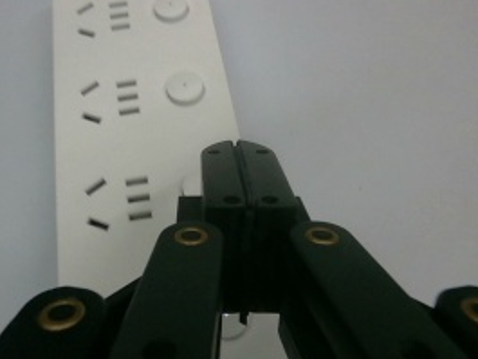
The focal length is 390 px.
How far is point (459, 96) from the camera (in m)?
0.18
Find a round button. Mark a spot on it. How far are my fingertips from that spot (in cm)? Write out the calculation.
Where the fingertips would meet: at (224, 176), depth ≈ 10.8 cm
Round button: at (172, 8), depth ≈ 17.0 cm
Forward = object depth − fingertip depth = 17.0 − 10.8 = 6.2 cm
Right of the fingertips ≈ -2.0 cm
Down from the fingertips ≈ -7.6 cm
Straight-line distance = √(forward² + right² + down²) = √(6.2² + (-2.0)² + (-7.6)²) = 10.0 cm
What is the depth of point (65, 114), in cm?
15.3
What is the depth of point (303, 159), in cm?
17.5
